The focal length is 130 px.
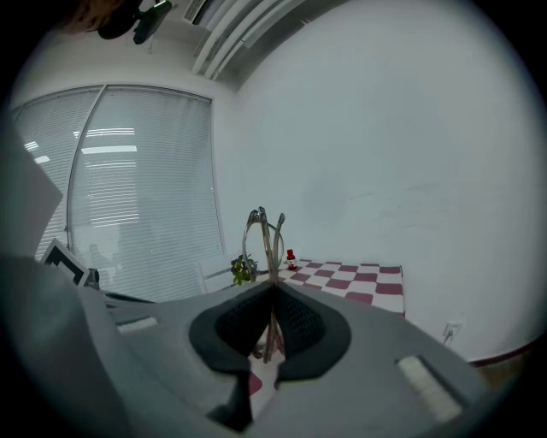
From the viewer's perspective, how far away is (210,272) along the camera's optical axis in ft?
2.644

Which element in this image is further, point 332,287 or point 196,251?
point 196,251

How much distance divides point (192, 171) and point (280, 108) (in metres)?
0.793

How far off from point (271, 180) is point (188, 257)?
780 mm

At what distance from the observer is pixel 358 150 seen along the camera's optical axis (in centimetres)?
48.3

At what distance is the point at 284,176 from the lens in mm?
793

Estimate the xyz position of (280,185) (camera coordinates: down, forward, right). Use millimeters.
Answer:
(-223, 816, 39)

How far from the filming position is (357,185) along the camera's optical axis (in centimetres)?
51.1

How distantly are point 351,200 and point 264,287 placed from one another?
58.7 centimetres

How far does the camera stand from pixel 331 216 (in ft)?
2.020

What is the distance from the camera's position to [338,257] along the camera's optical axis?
60.0 cm

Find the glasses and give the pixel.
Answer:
(267,236)

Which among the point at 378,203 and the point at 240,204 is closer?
the point at 378,203

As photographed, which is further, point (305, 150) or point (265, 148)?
point (265, 148)

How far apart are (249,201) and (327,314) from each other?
999mm

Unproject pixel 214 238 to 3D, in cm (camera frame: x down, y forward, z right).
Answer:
(14.0, 91.4, -44.9)

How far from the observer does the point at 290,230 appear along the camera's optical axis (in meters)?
0.802

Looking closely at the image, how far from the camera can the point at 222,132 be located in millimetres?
1043
